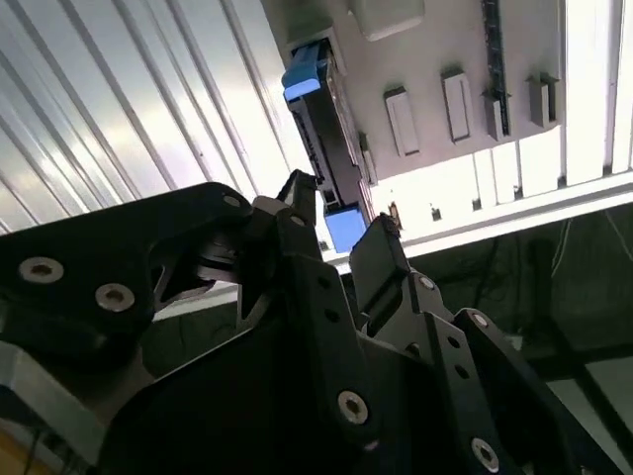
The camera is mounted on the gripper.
**Could you estimate how far the disk located at column 326, row 139 is from the camera?
Options: 7.7 inches | 11.2 inches**
7.7 inches

**How much farther away does the spot at pixel column 607, row 274 sit than the spot at pixel column 256, row 183?
Options: 106.6 inches | 65.9 inches | 172.6 inches | 40.7 inches**
40.7 inches

**Depth of the spot at pixel column 272, row 345 from the viewer?
Options: 3.0 inches | 5.2 inches**
3.0 inches

**How far from the camera would you say the spot at pixel column 544, row 299 is?
Options: 57.9 inches | 126.7 inches**
57.9 inches

